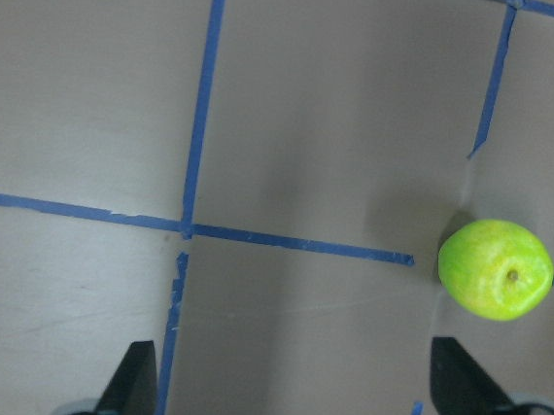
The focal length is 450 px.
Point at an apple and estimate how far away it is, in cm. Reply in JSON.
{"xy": [496, 266], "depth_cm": 34.7}
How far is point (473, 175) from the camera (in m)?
0.400
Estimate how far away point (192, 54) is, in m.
0.362
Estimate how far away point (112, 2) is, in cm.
35.0
